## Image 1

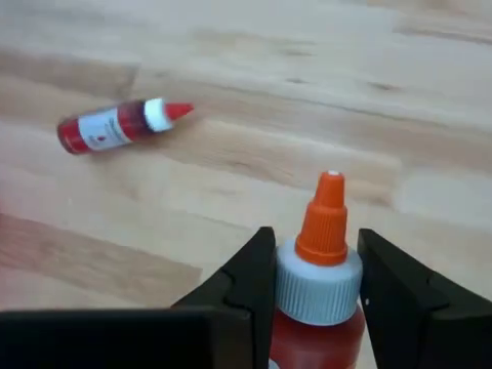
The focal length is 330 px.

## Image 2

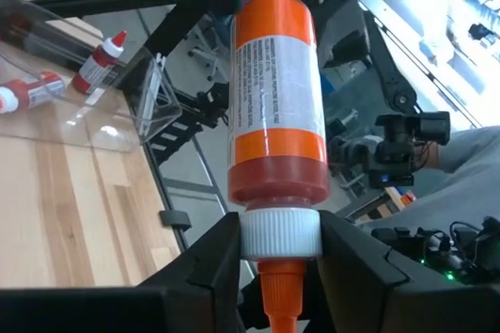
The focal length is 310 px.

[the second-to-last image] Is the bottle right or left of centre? left
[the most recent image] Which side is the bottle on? left
